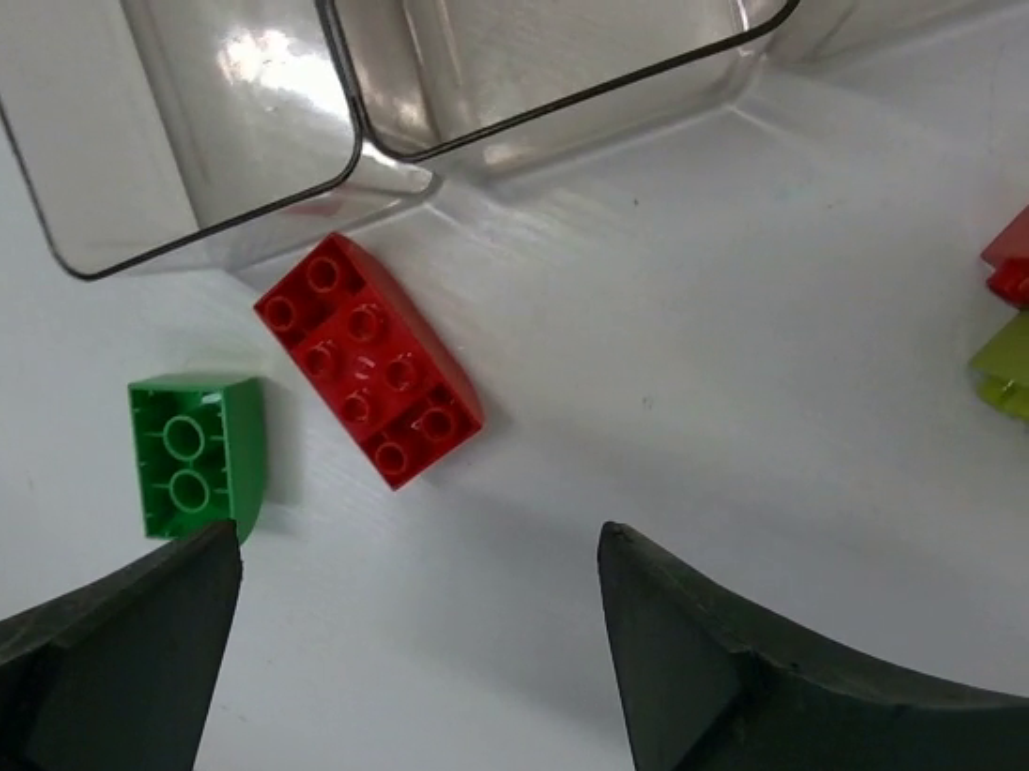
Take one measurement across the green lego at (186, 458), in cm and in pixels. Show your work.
Real span ≈ 3.6 cm
Opposite edges: (138, 458), (265, 458)
Span in the image = 265 - 138 = 127 px
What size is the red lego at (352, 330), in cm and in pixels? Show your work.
Real span ≈ 6.3 cm
Opposite edges: (300, 263), (447, 453)
Span in the image = sqrt((447 - 300)^2 + (453 - 263)^2) = 240 px
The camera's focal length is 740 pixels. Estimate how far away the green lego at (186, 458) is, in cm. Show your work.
Depth = focal length * real span / span in the image = 740 * 3.6 / 127 = 21.0 cm
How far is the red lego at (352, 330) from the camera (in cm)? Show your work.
Depth = focal length * real span / span in the image = 740 * 6.3 / 240 = 19.4 cm
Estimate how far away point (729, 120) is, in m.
0.17
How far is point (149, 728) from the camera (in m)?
0.11
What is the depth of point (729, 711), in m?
0.08
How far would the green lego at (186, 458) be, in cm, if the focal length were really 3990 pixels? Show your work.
Depth = focal length * real span / span in the image = 3990 * 3.6 / 127 = 113.1 cm
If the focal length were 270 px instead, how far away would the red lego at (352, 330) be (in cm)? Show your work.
Depth = focal length * real span / span in the image = 270 * 6.3 / 240 = 7.1 cm
